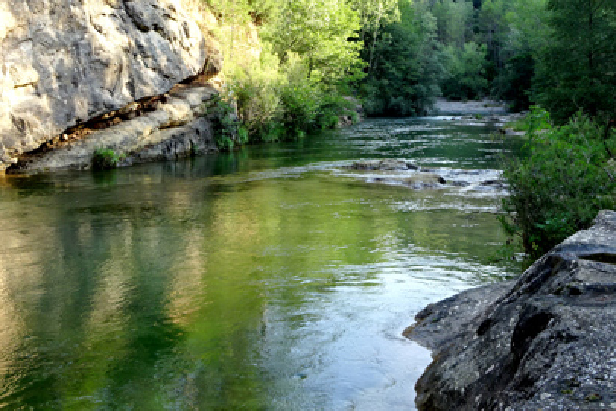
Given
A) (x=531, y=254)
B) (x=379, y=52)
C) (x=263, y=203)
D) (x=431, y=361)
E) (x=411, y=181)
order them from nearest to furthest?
(x=431, y=361) < (x=531, y=254) < (x=263, y=203) < (x=411, y=181) < (x=379, y=52)

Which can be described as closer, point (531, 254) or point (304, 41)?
point (531, 254)

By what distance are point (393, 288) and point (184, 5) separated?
23021 millimetres

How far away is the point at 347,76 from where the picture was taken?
4780 centimetres

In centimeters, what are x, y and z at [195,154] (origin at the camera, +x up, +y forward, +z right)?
(215, 2664, -467)

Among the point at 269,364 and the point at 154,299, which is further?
the point at 154,299

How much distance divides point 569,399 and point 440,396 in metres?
1.96

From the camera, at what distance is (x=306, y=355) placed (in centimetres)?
662

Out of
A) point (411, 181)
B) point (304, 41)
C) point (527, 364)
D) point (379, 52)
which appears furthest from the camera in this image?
point (379, 52)

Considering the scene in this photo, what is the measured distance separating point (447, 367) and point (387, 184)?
41.7ft

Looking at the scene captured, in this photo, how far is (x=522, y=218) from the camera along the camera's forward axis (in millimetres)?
8238

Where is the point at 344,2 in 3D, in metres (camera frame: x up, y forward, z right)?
(15.63, 47.71, 2.82)

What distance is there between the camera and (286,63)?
37.7 m

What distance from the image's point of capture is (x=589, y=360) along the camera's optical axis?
352 centimetres

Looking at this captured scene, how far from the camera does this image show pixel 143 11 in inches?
982

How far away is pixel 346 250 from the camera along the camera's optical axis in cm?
1087

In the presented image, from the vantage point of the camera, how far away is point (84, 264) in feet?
33.4

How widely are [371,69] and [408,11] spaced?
2001 cm

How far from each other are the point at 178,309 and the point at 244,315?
867mm

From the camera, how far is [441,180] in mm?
18319

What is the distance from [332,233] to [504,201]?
4.22 meters

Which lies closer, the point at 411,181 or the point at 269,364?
the point at 269,364

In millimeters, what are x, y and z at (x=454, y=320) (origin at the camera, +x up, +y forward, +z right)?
(-1251, 6912, 1600)
